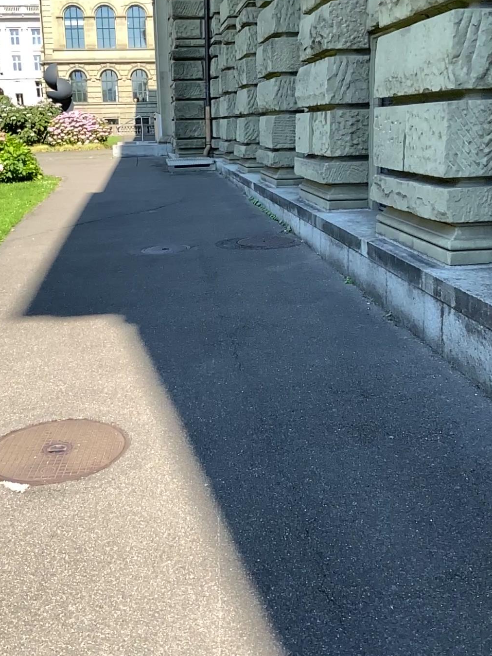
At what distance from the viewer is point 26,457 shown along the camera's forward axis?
349 centimetres

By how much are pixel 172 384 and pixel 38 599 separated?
1942 mm

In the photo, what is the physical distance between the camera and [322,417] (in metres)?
3.81

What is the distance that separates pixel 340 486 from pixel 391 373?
134 centimetres

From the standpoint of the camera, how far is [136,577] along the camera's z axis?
2.62 meters

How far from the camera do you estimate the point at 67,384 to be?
450 cm

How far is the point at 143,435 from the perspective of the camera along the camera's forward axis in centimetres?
372

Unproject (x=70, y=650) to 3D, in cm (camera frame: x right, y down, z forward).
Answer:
(-51, 93, 229)

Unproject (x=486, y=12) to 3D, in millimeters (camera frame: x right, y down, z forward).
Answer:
(1392, -1825, 4421)

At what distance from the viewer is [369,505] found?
298 cm

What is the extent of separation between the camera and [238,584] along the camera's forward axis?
2554 mm

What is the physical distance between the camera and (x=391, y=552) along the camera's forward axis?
2.67 m

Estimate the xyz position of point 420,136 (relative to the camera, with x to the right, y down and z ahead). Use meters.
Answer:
(1.11, -1.21, 4.87)

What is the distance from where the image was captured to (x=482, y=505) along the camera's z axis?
2935 millimetres
